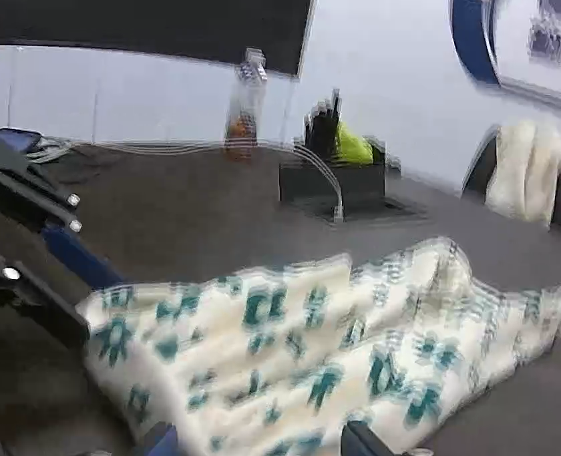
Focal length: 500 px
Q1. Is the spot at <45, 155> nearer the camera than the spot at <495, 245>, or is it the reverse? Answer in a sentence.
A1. The closer one is the spot at <45, 155>.

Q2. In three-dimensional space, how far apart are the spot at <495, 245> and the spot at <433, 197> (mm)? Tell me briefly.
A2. Looks like 300 millimetres.

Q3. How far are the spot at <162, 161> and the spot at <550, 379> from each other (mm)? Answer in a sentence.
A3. It's about 667 millimetres.

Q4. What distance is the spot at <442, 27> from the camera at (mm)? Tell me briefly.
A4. Looks like 2840 millimetres.

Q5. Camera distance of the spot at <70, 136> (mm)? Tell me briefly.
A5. Around 2046 millimetres.

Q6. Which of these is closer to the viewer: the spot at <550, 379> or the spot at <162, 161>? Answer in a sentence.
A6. The spot at <550, 379> is the nearer one.

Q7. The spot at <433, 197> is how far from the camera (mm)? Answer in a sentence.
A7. It's roughly 1025 millimetres from the lens.

